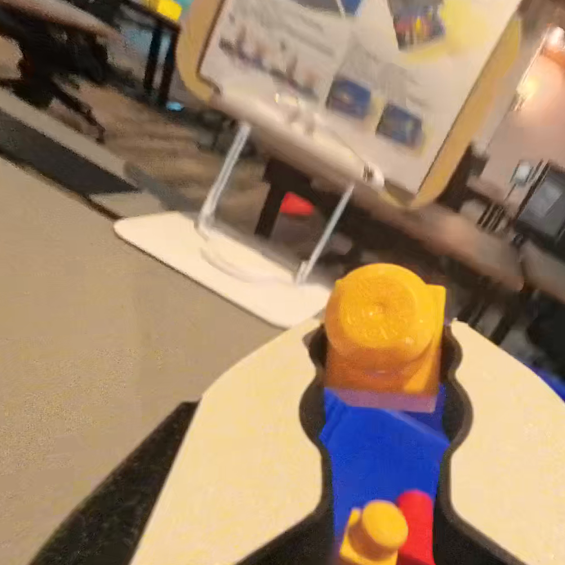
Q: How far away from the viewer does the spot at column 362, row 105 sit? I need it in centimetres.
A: 52.4 centimetres
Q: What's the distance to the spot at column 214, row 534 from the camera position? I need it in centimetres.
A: 6.5 centimetres
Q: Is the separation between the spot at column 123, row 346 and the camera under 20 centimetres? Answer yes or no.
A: no
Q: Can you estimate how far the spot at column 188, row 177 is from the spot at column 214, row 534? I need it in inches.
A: 141.4 inches
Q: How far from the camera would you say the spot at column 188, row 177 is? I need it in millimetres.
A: 3537 millimetres
